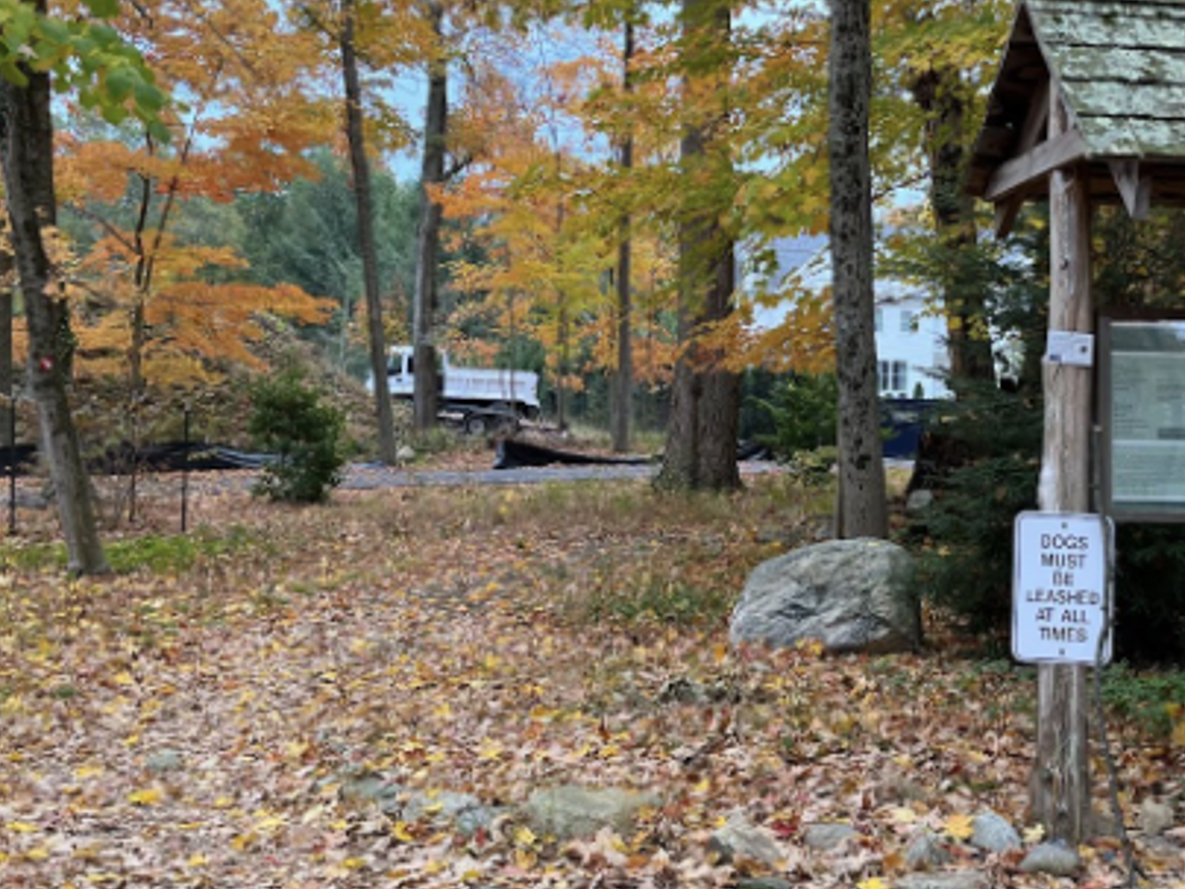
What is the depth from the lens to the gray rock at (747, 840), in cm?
552.0
